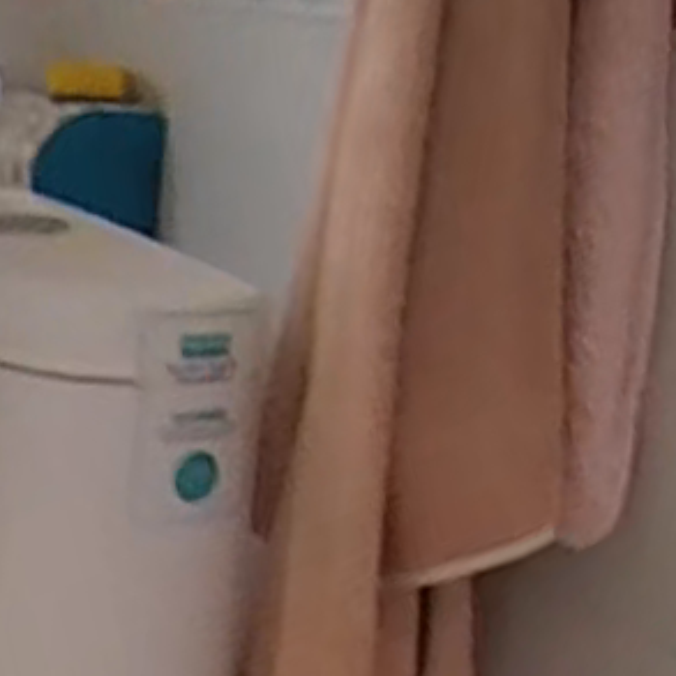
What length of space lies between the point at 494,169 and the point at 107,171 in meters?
0.60

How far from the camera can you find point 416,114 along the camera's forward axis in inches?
25.65

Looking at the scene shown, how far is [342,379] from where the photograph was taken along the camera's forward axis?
676mm

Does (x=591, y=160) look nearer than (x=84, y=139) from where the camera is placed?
Yes

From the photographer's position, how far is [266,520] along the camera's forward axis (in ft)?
2.57

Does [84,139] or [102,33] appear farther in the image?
[102,33]

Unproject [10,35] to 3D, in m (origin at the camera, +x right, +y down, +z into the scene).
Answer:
(-0.320, -0.295, 1.361)

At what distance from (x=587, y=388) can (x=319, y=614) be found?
0.578 ft

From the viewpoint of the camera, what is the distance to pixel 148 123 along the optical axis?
3.917 ft

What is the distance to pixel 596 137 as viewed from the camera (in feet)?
2.22

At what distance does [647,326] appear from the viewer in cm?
69.8

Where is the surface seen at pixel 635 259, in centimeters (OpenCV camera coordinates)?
(15.0, -4.0, 69.1)

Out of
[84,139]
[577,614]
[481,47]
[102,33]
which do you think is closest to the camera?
[481,47]

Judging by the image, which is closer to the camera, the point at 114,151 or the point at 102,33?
the point at 114,151

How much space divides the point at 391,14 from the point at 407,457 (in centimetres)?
21.4

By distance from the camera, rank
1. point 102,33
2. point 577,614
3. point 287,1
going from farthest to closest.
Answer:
1. point 102,33
2. point 287,1
3. point 577,614

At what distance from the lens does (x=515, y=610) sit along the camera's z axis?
0.83 meters

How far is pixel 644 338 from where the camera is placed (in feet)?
2.29

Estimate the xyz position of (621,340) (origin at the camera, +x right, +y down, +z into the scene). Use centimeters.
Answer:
(14.3, 0.1, 69.0)

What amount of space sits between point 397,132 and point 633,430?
19.7 cm

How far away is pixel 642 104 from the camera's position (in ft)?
2.24

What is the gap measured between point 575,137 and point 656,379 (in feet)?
0.43

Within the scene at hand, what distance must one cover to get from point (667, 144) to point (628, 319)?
0.302ft
